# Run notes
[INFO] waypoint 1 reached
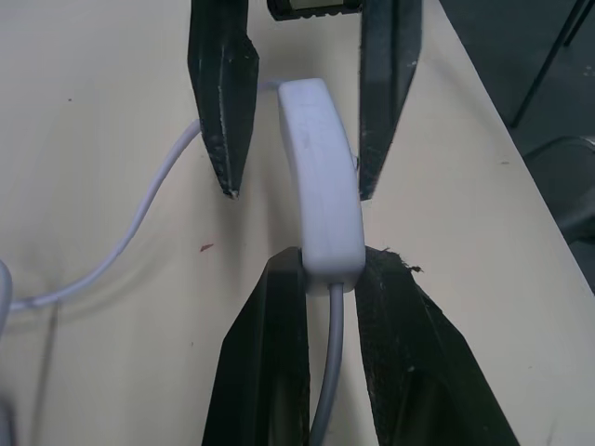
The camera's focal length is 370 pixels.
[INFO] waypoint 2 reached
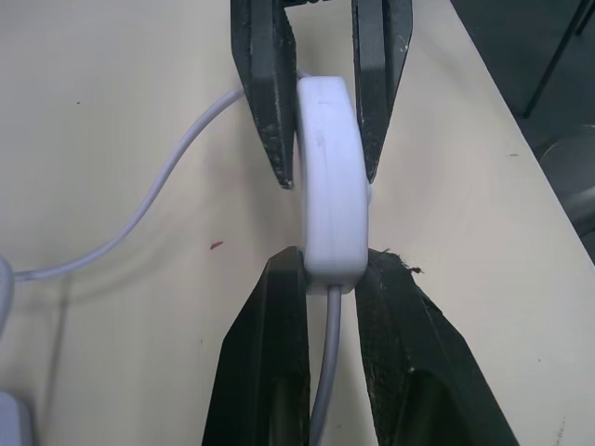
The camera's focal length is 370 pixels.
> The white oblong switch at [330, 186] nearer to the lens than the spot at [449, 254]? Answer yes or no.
Yes.
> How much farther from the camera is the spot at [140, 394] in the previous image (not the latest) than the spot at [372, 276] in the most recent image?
7.0 centimetres.
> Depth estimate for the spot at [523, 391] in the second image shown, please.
Around 13.4 centimetres.
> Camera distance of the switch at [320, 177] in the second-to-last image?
Around 8.4 centimetres.
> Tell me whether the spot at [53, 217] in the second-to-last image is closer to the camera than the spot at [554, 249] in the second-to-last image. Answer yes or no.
No.
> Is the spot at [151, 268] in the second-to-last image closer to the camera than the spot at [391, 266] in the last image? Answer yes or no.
No.
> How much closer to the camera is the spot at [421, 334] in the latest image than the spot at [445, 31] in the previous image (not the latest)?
19.4 centimetres.
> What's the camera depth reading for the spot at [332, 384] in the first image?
Around 8.5 centimetres.
